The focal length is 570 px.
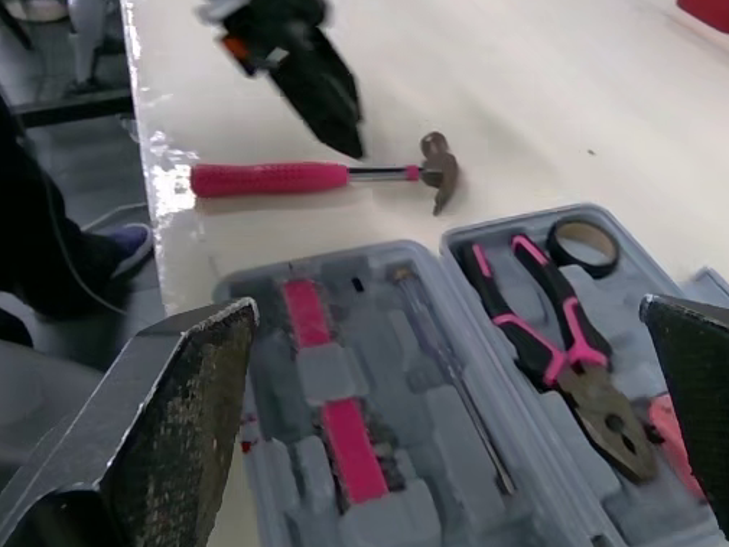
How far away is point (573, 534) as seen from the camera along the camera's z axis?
21.6 cm

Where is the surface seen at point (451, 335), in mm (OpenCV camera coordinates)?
(44, 32, 286)

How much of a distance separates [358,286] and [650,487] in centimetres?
17.4

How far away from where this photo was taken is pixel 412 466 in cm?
24.0

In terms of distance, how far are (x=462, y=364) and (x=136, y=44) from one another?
0.45 meters

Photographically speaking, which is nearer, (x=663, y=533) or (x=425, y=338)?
(x=663, y=533)

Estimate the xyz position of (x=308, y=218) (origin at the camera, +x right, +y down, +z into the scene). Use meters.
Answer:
(-0.036, -0.035, 0.368)

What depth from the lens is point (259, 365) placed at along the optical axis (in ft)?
0.92

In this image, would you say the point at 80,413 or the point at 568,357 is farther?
the point at 568,357

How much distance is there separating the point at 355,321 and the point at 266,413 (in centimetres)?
6.9

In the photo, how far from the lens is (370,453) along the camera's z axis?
0.24 m

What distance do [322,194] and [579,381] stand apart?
20.7 centimetres

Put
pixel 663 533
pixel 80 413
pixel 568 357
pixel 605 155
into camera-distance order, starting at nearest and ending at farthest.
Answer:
pixel 80 413, pixel 663 533, pixel 568 357, pixel 605 155

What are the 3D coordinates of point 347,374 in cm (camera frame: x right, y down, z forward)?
(-0.8, 4.8, 26.5)

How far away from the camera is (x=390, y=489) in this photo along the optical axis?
232 mm

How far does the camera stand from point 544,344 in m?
0.28

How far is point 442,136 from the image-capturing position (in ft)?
1.36

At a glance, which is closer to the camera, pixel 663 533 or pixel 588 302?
pixel 663 533

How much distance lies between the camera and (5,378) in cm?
35.8

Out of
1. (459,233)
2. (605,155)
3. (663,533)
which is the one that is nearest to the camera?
(663,533)

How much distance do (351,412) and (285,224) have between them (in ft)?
0.50

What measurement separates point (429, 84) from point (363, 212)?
7.31 inches

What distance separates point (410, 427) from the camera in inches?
10.04
